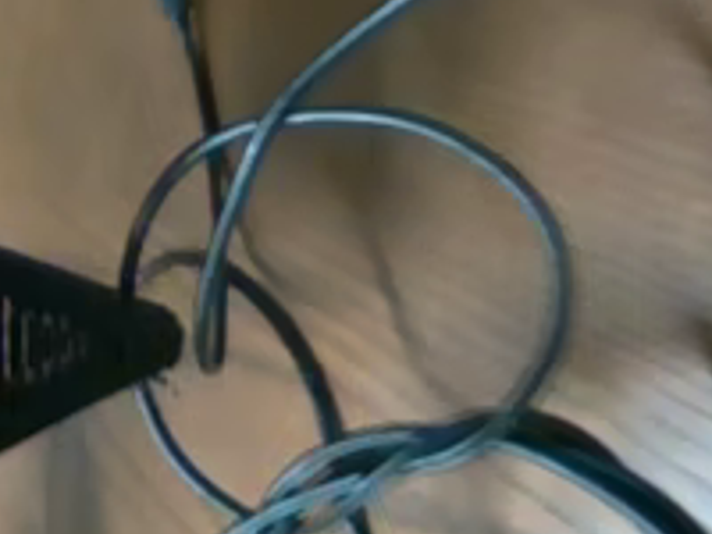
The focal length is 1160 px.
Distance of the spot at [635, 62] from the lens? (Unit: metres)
0.289
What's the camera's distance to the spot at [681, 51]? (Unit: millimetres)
281
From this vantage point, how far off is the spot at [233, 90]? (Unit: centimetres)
39.4
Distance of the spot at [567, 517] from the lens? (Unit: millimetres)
305
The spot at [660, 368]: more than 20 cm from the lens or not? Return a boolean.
true
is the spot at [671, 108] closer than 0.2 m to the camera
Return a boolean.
false
